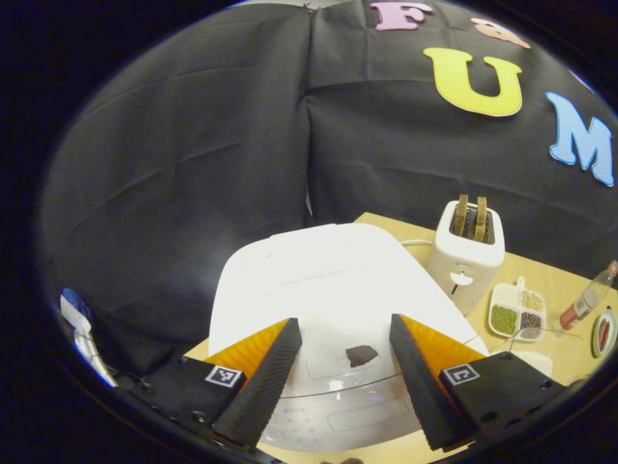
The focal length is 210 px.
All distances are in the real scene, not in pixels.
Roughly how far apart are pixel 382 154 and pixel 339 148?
15.5 cm

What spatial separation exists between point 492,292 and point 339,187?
0.624 m

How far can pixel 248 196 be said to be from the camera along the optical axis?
0.609 metres

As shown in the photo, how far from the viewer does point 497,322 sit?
21.8cm

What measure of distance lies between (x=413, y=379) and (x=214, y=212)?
0.614m

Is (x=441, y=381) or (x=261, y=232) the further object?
(x=261, y=232)

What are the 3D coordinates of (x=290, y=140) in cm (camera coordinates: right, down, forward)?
(-6.9, -33.1, 60.3)

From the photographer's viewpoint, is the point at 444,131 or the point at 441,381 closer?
the point at 441,381

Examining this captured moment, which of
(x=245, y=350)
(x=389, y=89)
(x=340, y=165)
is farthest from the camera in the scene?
(x=340, y=165)

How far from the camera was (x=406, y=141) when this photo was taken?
0.487m

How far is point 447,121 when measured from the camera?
0.377 m

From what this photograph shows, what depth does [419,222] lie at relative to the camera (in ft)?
1.961

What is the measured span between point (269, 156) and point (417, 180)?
45.6cm

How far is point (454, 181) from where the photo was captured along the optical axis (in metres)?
0.453

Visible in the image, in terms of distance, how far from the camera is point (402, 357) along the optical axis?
0.313 ft

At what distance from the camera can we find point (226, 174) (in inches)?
21.25

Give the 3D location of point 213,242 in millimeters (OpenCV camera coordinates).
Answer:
(-301, 35, 594)

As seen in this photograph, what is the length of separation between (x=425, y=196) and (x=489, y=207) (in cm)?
20.5

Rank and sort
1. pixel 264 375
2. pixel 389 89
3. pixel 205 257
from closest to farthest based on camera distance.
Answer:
1. pixel 264 375
2. pixel 389 89
3. pixel 205 257

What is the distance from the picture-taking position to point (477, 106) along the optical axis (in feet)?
0.958

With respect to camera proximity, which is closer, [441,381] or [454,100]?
[441,381]

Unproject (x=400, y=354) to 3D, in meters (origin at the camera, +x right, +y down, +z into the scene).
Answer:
(0.056, 0.091, 0.101)

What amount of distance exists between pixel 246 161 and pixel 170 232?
1.054ft
